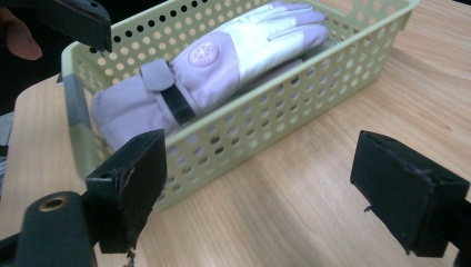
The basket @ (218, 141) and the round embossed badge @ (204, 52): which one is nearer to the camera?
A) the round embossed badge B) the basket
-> B
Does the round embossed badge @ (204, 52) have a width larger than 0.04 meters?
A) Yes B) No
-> B
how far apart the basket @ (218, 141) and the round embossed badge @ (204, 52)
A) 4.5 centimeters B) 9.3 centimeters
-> B
